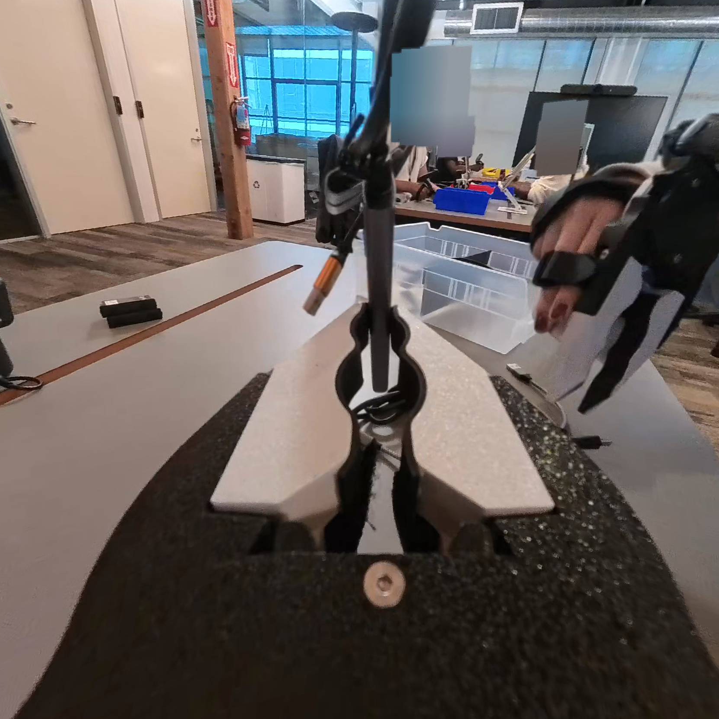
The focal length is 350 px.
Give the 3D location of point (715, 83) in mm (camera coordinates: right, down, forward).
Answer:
(4970, -3847, 4330)

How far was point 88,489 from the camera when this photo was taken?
242 mm

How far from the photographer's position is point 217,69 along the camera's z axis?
2956mm

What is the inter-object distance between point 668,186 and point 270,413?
0.25 metres

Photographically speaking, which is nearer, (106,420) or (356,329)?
(356,329)

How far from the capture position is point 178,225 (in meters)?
4.09

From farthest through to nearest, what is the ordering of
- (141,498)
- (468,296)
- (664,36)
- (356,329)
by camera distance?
(664,36) → (468,296) → (356,329) → (141,498)

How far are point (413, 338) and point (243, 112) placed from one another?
153.93 inches

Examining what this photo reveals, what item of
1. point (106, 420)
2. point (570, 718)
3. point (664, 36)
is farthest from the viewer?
point (664, 36)

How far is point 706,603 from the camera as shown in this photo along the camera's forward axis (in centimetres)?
19.1

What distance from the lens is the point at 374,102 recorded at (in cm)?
7.5

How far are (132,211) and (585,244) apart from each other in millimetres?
4885

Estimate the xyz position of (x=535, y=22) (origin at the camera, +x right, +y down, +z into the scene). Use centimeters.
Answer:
(248.2, -473.4, 448.1)

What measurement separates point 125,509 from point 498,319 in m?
0.39

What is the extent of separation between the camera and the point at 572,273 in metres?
0.21

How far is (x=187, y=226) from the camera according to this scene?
4.06 metres

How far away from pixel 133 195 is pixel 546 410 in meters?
4.81

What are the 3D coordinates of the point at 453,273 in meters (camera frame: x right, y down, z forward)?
(0.121, -0.109, 0.427)

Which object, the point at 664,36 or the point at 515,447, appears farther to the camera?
the point at 664,36

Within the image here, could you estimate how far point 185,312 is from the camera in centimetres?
48.3

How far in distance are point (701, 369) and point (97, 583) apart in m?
2.65

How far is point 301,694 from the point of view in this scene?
4.3 cm

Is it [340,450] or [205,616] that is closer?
[205,616]
